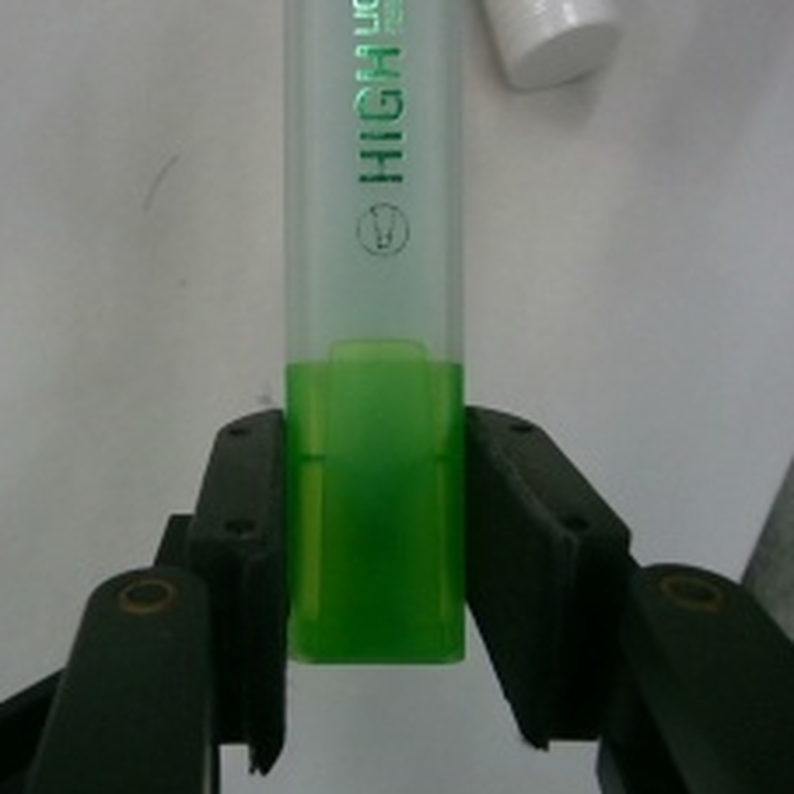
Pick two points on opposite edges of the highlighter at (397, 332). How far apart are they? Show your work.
Actual span ≈ 1.9 cm
Opposite edges: (288, 332), (459, 332)
Apparent span = 459 − 288 = 171 px
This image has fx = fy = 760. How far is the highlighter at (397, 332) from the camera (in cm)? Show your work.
Distance = focal length × actual span ÷ apparent span = 760 × 1.9 ÷ 171 = 8.4 cm
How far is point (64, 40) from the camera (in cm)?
17.0
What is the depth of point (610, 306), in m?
0.178
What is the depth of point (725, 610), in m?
0.063
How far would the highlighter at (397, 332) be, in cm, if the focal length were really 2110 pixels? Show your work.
Distance = focal length × actual span ÷ apparent span = 2110 × 1.9 ÷ 171 = 23.4 cm
